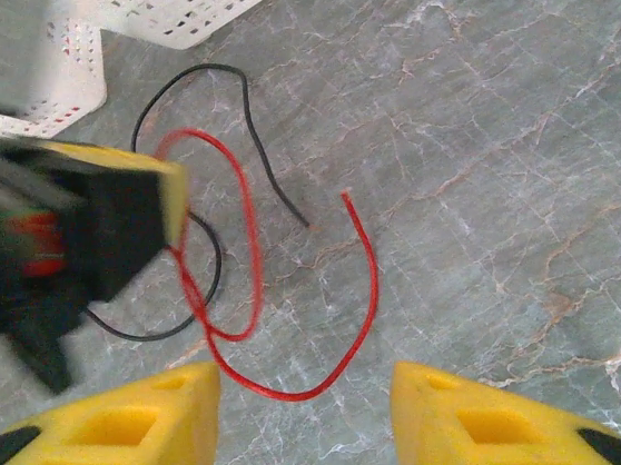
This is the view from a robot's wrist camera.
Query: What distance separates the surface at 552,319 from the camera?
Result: 180 mm
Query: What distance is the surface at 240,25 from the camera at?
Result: 293 mm
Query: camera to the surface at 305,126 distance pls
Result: 254 mm
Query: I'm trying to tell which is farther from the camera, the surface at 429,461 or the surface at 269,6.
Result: the surface at 269,6
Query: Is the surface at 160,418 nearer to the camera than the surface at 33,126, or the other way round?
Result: the surface at 160,418
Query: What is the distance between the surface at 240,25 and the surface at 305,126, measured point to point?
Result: 100 mm
